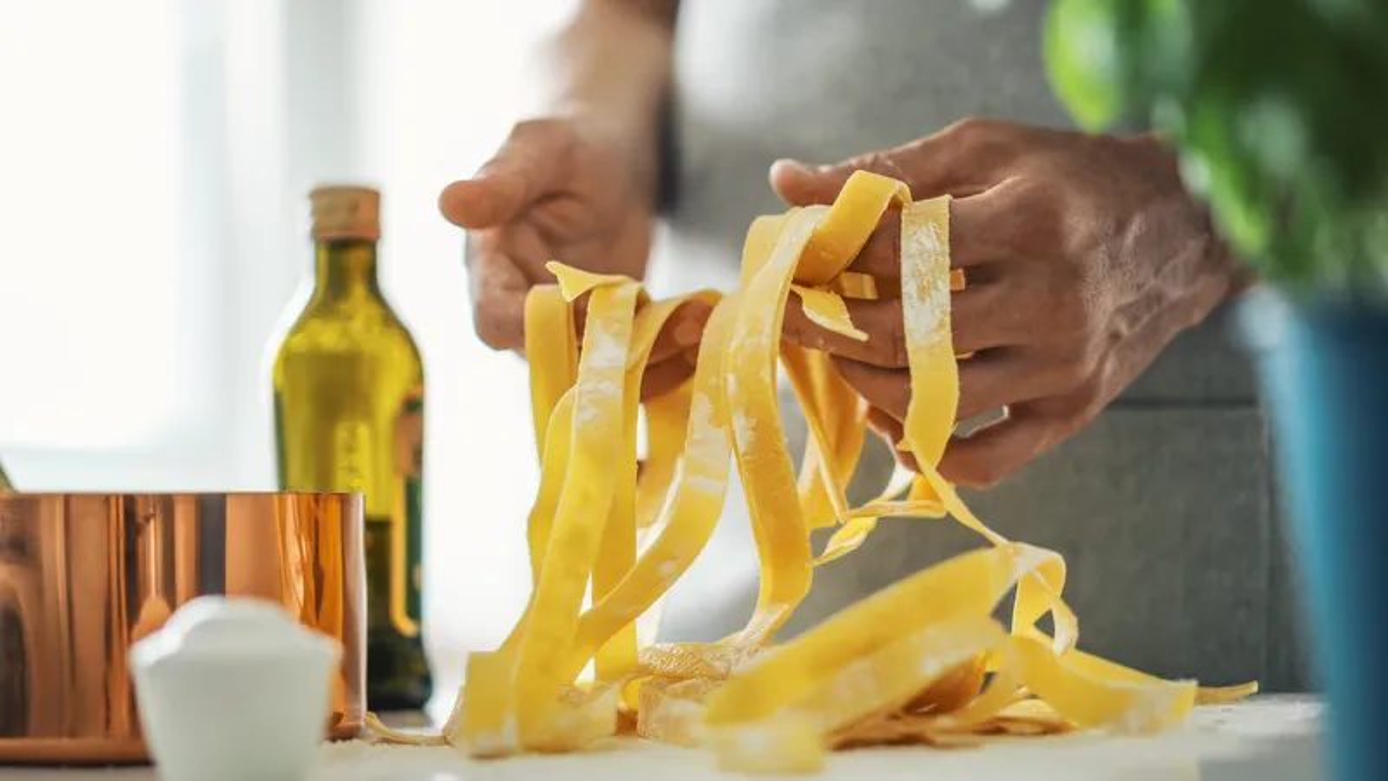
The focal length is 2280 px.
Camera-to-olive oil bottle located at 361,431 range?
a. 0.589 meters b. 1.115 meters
b
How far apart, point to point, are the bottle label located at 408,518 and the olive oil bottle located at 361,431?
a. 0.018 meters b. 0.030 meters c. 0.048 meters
c
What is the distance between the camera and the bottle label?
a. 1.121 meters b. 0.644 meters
a
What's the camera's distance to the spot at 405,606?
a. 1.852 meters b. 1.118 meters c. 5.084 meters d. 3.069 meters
b
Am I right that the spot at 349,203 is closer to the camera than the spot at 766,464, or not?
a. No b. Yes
a
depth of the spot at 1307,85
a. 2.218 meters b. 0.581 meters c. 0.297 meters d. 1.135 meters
b
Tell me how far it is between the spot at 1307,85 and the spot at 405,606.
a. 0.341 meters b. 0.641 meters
b
